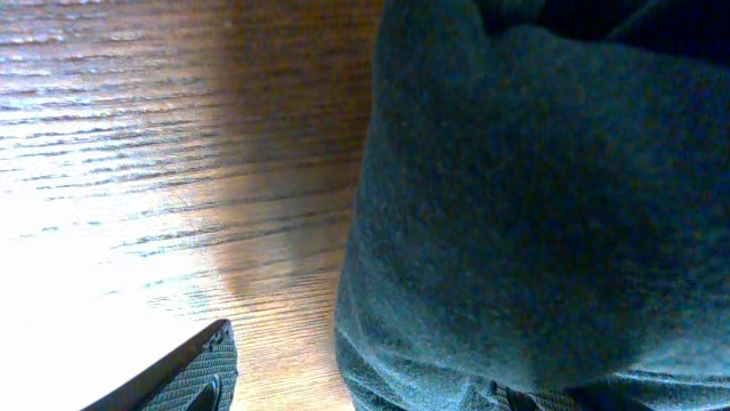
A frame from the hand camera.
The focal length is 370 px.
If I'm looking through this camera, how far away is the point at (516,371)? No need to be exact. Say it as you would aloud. six centimetres
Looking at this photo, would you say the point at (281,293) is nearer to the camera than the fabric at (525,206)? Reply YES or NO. NO
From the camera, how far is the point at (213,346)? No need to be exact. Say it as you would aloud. eight centimetres
